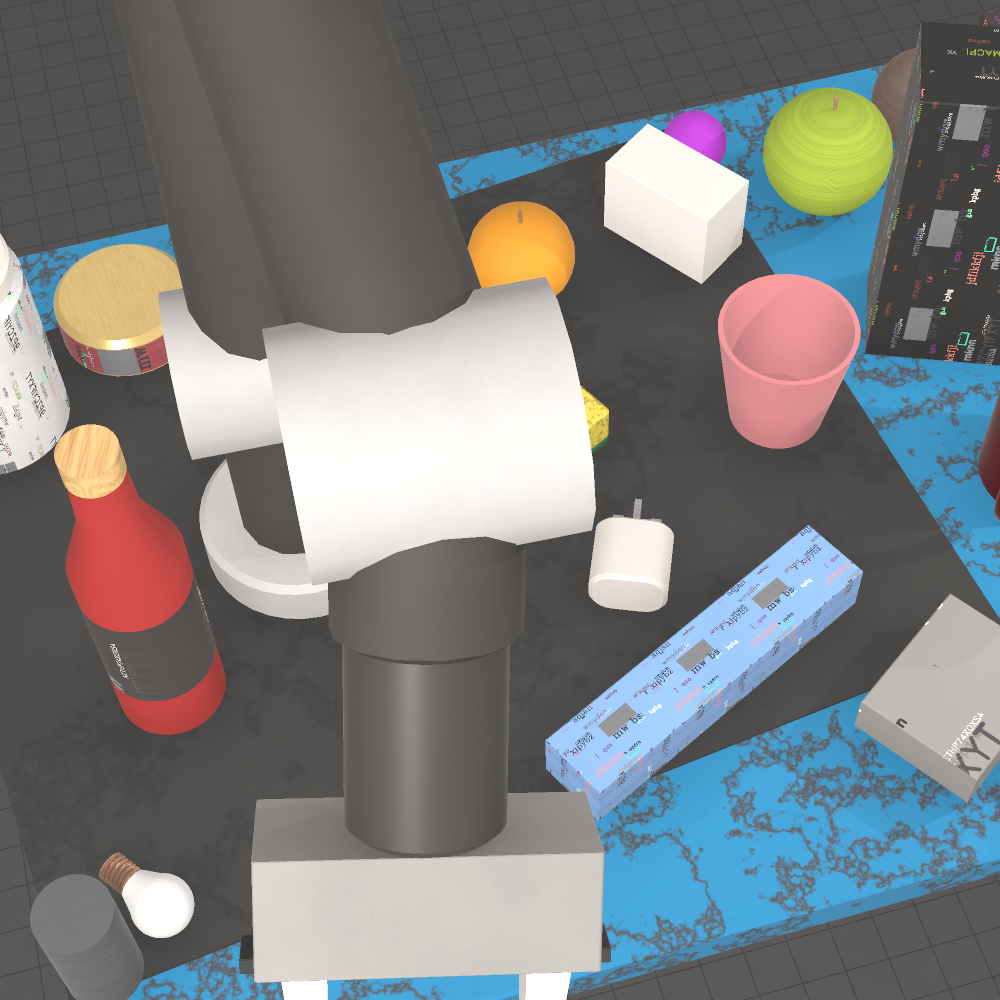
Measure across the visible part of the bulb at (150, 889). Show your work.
Physical span: about 2.7 cm
Opposite edges: (128, 906), (171, 874)
Span in the image = sqrt((171 - 128)^2 + (906 - 874)^2) = 54 px
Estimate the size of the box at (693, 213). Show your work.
Physical span: about 10.3 cm
Opposite edges: (606, 162), (741, 242)
Span in the image = sqrt((741 - 606)^2 + (242 - 162)^2) = 157 px
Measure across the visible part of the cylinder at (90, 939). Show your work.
Physical span: about 3.8 cm
Opposite edges: (50, 960), (124, 922)
Span in the image = sqrt((124 - 50)^2 + (960 - 922)^2) = 83 px
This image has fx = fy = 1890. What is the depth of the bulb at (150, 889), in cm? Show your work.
Depth = focal length * physical span / span in the image = 1890 * 2.7 / 54 = 94.5 cm
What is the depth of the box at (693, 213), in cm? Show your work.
Depth = focal length * physical span / span in the image = 1890 * 10.3 / 157 = 124.0 cm
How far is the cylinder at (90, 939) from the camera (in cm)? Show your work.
Depth = focal length * physical span / span in the image = 1890 * 3.8 / 83 = 86.5 cm
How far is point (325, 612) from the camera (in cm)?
107.6
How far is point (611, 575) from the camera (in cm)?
105.1
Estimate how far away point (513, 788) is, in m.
1.021
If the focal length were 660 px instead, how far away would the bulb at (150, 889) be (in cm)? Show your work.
Depth = focal length * physical span / span in the image = 660 * 2.7 / 54 = 33.0 cm
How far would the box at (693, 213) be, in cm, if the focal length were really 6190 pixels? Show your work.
Depth = focal length * physical span / span in the image = 6190 * 10.3 / 157 = 406.1 cm
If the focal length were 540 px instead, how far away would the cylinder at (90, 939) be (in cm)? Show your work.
Depth = focal length * physical span / span in the image = 540 * 3.8 / 83 = 24.7 cm
